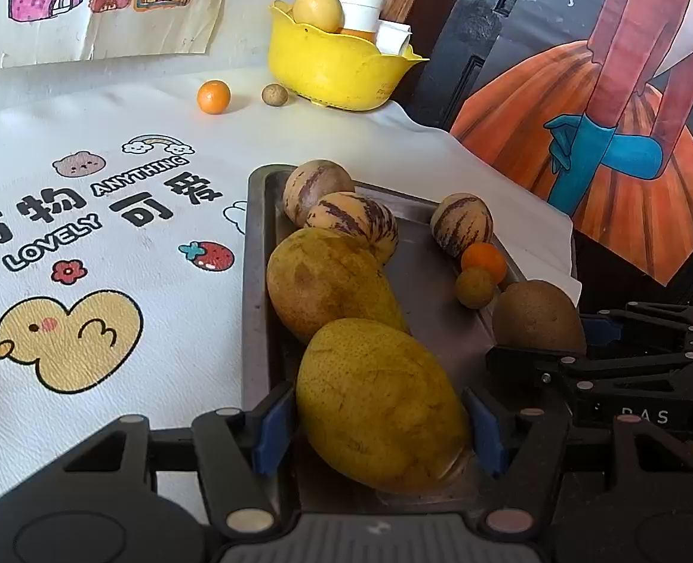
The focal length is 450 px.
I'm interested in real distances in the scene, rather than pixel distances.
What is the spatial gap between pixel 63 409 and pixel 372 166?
14.05 inches

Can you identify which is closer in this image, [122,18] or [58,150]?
[58,150]

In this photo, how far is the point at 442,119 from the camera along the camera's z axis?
835mm

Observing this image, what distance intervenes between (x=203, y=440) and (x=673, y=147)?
0.94m

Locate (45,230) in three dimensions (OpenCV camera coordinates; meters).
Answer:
(-0.166, -0.028, 0.201)

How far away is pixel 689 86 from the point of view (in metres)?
0.60

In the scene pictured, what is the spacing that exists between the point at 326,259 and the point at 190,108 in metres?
0.30

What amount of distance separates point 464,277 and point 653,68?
0.73m

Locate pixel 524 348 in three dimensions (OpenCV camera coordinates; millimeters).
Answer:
(89, 34, 207)

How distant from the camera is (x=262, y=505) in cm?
6.3

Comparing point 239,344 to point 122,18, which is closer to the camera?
point 239,344

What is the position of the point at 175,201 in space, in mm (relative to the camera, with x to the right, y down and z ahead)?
(-110, -51, 266)

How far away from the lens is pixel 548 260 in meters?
0.41

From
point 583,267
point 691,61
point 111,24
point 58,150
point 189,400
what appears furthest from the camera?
point 583,267

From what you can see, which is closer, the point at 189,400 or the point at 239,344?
the point at 189,400

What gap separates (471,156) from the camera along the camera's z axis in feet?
1.93

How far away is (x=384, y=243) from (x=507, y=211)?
11.15 inches

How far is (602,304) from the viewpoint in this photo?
0.89 metres

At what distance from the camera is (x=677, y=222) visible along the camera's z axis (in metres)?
0.73

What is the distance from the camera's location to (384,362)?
0.12m

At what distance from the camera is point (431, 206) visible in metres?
0.36

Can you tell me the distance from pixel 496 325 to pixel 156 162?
25.4cm

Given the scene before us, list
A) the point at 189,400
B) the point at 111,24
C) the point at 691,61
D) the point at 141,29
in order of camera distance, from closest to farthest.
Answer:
the point at 189,400 < the point at 111,24 < the point at 141,29 < the point at 691,61
